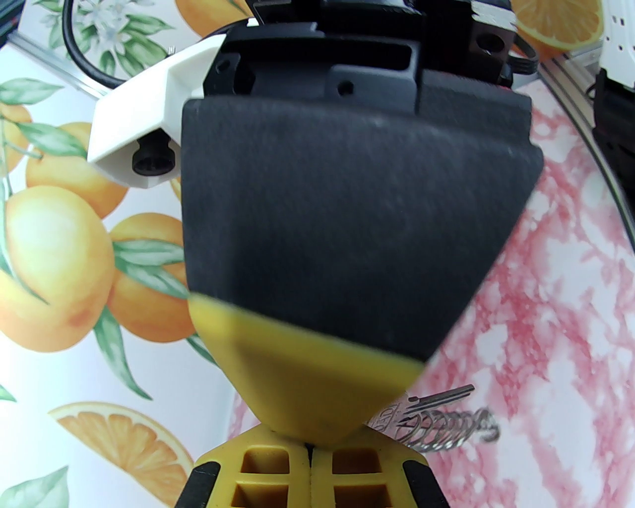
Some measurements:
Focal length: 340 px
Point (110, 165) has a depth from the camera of 4.2 inches.
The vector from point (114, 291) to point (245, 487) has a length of 23.7 inches.
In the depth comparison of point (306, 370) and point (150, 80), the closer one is point (306, 370).
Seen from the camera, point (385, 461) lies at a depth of 2.4 inches.
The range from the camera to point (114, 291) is 21.4 inches.
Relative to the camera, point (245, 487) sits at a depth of 2.2 inches.
